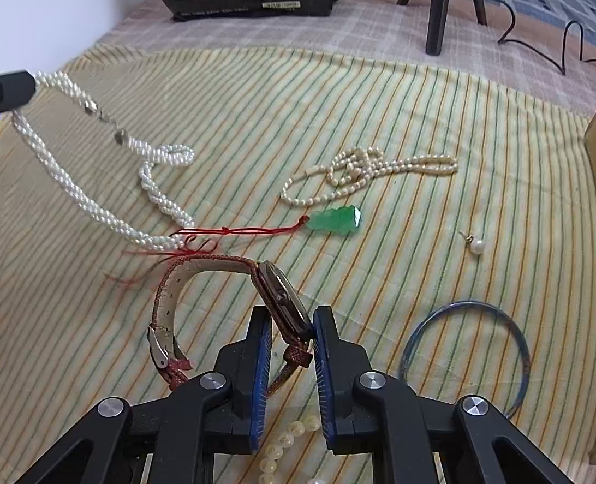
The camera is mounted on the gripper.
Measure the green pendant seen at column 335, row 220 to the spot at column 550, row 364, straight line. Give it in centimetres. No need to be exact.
15cm
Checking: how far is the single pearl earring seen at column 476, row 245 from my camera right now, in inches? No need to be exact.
7in
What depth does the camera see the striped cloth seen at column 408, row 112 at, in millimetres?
225mm
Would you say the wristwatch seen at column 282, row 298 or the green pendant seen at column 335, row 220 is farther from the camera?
The green pendant
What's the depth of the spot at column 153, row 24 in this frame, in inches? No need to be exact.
15in
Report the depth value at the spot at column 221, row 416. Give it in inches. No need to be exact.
3in
